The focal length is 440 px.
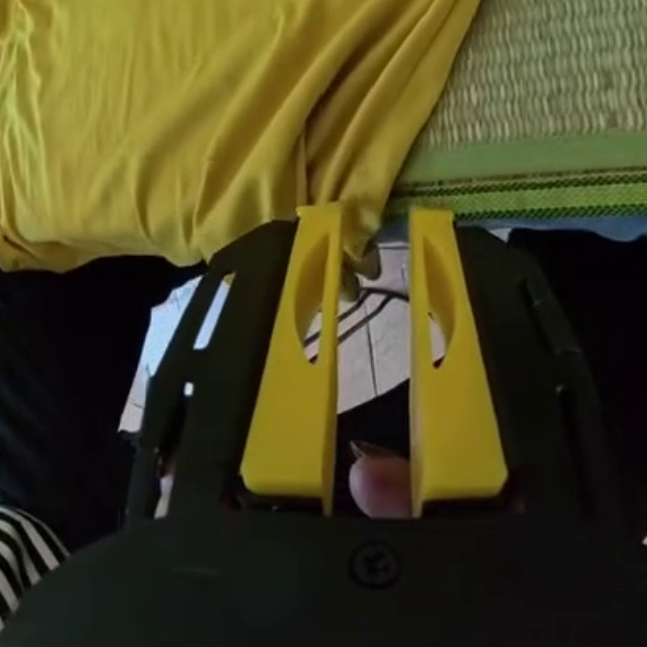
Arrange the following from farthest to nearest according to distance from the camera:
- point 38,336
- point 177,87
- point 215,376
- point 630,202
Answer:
point 38,336 → point 177,87 → point 630,202 → point 215,376

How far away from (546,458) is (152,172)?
0.312 metres

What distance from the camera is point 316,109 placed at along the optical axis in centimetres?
20.8

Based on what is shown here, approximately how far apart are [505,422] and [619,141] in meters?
0.138

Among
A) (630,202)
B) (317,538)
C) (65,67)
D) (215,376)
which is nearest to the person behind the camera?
(317,538)

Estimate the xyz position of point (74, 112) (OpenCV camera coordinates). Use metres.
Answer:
(-0.242, -0.184, 0.353)

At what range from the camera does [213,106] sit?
0.247 metres

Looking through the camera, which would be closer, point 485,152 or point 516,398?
point 516,398

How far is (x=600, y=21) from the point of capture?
0.124 metres

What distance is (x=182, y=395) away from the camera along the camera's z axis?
0.078 m

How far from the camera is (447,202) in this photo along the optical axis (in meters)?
0.190

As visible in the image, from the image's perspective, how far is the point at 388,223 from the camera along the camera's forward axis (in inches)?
8.18

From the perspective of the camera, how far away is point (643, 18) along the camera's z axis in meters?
0.114

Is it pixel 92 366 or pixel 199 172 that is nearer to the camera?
pixel 199 172

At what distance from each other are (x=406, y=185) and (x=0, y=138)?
590mm

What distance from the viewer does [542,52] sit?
143mm

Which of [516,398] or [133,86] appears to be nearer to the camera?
[516,398]

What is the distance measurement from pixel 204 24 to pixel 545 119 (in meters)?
0.219

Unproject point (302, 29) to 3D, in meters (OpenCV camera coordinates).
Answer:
(-0.015, -0.150, 0.196)

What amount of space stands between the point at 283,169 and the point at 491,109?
0.363ft

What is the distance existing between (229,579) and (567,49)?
19.7 cm

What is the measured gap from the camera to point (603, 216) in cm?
15.5

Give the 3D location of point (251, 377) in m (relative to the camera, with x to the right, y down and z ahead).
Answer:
(-0.013, 0.010, 0.079)
